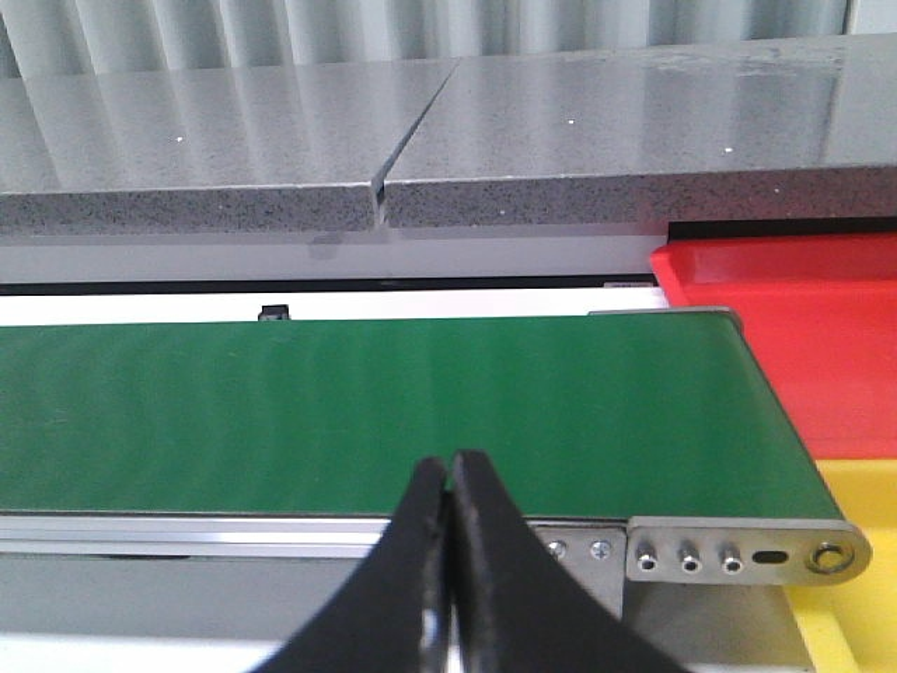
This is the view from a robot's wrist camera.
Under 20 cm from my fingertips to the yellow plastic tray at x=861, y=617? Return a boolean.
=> False
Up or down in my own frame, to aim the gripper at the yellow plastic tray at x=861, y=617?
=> Down
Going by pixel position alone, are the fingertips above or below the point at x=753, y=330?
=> Below
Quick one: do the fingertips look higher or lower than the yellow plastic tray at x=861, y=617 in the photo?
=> Higher
